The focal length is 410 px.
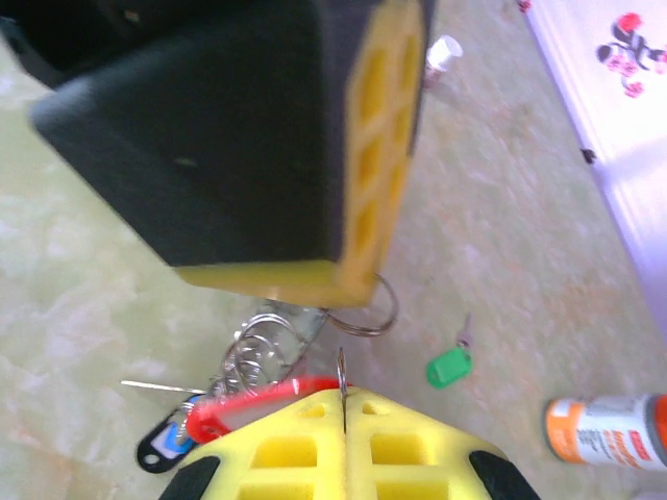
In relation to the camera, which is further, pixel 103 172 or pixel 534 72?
pixel 534 72

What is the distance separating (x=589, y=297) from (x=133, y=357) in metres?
0.466

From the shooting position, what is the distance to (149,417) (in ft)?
0.690

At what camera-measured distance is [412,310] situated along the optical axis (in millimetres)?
323

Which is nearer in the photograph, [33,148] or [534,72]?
[33,148]

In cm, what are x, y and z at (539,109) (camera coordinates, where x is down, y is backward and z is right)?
(-19.6, -56.1, 28.3)

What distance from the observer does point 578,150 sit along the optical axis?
1.901ft

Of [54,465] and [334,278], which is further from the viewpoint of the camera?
[54,465]

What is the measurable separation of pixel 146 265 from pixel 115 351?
5.1 centimetres

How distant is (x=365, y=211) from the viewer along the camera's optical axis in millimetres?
69

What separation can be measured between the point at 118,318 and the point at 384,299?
0.182 metres

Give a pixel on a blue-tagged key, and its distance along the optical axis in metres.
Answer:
(167, 447), 0.204 metres

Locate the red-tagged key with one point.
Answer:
(248, 401)

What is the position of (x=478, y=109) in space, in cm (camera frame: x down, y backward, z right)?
(-16.7, -47.8, 16.9)

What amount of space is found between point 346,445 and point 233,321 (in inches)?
7.66

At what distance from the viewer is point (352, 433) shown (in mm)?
70

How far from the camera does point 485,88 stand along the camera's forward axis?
19.87 inches

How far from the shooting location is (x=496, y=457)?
0.062 metres

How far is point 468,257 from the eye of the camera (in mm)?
379
